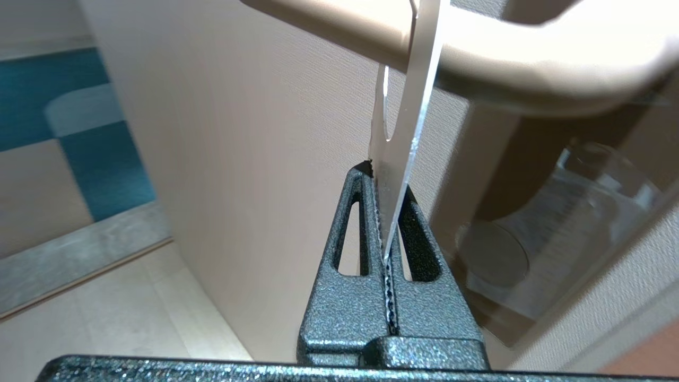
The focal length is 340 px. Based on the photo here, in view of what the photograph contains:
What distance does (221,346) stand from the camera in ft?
3.299

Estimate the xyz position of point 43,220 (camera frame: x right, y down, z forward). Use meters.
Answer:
(-1.198, 0.112, 1.361)

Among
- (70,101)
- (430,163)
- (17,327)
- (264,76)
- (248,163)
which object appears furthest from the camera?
(70,101)

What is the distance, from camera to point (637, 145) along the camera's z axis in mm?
105

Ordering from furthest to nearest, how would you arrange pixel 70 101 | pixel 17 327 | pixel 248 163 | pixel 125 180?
pixel 70 101
pixel 125 180
pixel 17 327
pixel 248 163

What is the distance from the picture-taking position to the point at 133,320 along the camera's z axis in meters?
1.057

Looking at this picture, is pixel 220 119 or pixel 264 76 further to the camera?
pixel 220 119

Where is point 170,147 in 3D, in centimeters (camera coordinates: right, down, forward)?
(-31.8, -8.3, 63.4)

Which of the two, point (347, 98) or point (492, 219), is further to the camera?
point (347, 98)

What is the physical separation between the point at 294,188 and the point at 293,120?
0.073 metres

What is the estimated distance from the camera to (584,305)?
0.160 meters

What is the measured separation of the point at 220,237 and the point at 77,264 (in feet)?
2.997

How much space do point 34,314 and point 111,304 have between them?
8.81 inches

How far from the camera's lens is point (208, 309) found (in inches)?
42.78

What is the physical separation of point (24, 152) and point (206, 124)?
6.208 ft

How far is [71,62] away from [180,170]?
2.419m

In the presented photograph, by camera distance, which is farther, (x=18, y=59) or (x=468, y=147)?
(x=18, y=59)

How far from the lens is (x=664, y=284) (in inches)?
5.25

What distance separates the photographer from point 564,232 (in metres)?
0.133

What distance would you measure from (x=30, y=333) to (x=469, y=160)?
139.4 cm

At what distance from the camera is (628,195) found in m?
0.115

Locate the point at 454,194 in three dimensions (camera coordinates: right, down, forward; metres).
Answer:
(0.055, 0.001, 0.164)

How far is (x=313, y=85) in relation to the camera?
0.774 feet
